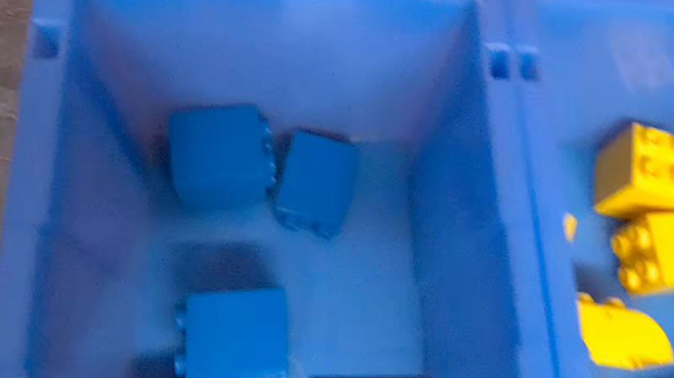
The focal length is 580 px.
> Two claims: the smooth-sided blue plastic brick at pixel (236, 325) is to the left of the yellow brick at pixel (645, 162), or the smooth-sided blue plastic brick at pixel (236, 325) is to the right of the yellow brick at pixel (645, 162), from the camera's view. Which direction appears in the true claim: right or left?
Left
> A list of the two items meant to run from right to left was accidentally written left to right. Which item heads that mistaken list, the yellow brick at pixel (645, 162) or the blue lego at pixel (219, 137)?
The blue lego
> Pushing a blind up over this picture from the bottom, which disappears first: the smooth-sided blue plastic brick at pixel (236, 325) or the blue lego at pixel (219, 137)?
The smooth-sided blue plastic brick
